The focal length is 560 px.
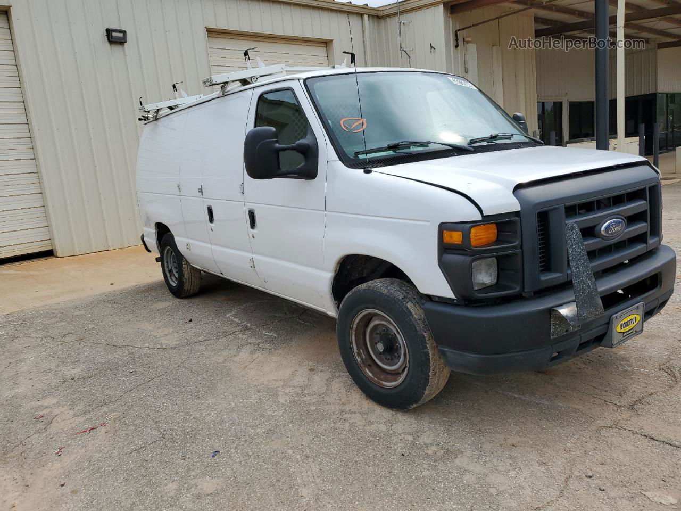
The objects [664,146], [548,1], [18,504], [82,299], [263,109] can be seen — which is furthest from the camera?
[664,146]

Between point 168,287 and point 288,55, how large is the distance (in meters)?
6.98

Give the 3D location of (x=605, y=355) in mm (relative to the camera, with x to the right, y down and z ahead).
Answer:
(1915, 722, 4078)

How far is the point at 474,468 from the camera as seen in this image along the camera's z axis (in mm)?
2881

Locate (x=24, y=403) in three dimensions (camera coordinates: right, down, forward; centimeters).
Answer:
(-225, 106, 402)

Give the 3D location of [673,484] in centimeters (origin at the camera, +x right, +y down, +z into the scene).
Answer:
(155, 106, 262)

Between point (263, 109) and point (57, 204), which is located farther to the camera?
point (57, 204)

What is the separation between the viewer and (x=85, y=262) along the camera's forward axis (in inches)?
352

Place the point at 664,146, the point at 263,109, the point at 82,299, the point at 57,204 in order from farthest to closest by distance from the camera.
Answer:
the point at 664,146 > the point at 57,204 > the point at 82,299 > the point at 263,109

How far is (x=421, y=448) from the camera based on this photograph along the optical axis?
3.09m

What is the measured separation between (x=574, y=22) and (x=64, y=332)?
1805cm

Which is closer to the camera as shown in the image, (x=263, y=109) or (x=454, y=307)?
(x=454, y=307)

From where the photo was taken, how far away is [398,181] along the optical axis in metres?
3.19

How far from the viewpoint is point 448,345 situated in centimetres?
300

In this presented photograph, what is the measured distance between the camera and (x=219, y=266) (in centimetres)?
524

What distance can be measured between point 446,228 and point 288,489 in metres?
1.54

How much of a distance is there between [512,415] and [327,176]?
1.86 metres

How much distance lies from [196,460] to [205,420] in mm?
460

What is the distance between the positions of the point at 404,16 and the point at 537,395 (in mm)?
11523

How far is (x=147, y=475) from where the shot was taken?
3.04m

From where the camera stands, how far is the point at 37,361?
4836mm

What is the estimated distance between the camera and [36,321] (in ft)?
19.9

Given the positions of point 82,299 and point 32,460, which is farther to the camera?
point 82,299
